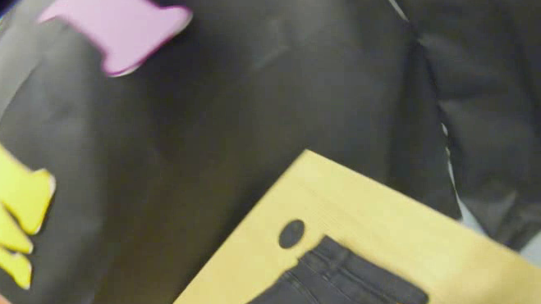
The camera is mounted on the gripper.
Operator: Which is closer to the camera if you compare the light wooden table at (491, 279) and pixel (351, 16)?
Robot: light wooden table at (491, 279)
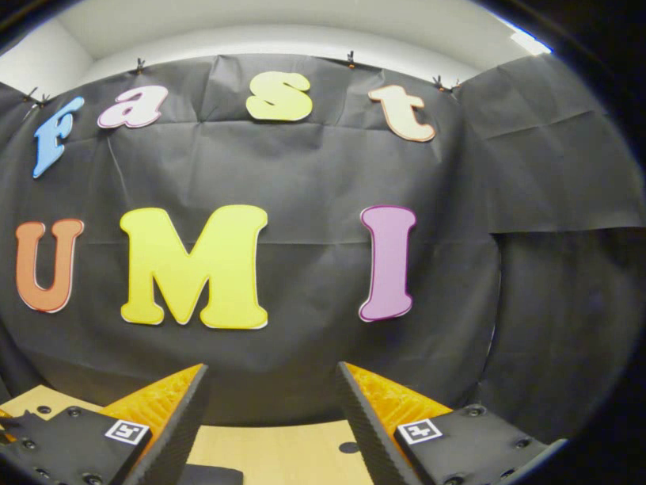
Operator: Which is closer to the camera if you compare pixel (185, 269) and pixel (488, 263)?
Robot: pixel (185, 269)
